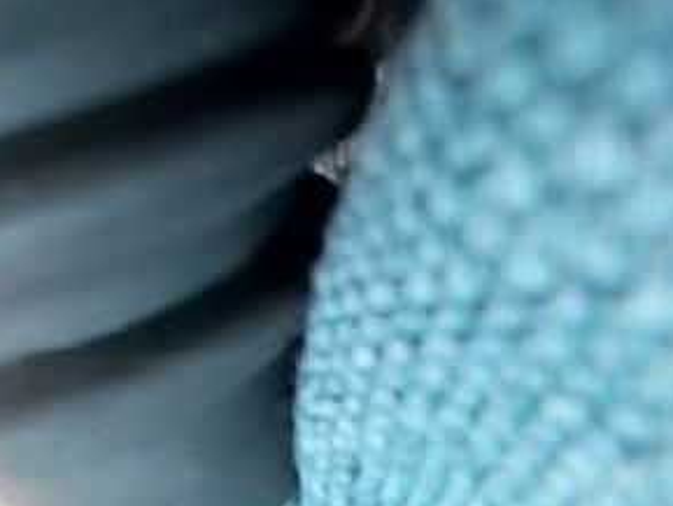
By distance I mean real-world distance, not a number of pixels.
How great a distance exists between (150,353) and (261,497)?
3.1cm

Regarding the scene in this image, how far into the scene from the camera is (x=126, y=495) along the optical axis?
0.241 ft

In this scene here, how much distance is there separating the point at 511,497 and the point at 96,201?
0.149 ft

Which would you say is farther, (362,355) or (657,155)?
(362,355)

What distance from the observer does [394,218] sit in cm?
6.3

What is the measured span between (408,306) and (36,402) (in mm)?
33

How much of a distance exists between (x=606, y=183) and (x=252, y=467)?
0.05 m

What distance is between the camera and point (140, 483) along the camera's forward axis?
72mm

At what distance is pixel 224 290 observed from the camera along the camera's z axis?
2.61 inches

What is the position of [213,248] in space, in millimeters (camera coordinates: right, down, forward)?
(-10, 0, 62)

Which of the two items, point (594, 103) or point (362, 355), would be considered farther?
point (362, 355)

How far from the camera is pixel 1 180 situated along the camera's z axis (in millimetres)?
52

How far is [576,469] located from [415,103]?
0.113ft

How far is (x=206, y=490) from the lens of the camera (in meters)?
0.08

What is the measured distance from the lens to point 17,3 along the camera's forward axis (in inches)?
1.85

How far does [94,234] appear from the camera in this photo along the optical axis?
0.05 meters

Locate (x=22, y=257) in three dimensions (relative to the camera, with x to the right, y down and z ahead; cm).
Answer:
(-2.3, 0.1, 5.4)

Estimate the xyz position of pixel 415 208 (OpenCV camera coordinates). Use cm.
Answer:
(0.7, -0.4, 6.1)

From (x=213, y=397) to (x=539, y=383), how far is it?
0.03 meters

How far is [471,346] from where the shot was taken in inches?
2.40
